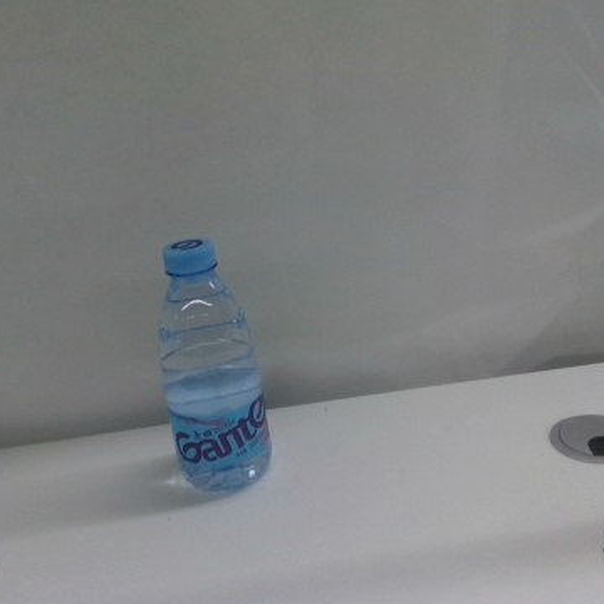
1. If objects are stored in an array ordered by image column, with index 0 at the left, which gets the last index: the round grey grommet or the bottle @ [213, 391]?
[A] the bottle
[B] the round grey grommet
B
2. If I'm looking into the lens and want the bottle @ [213, 391] moved next to the round grey grommet, do I move it to my right or left?
[A] left
[B] right
A
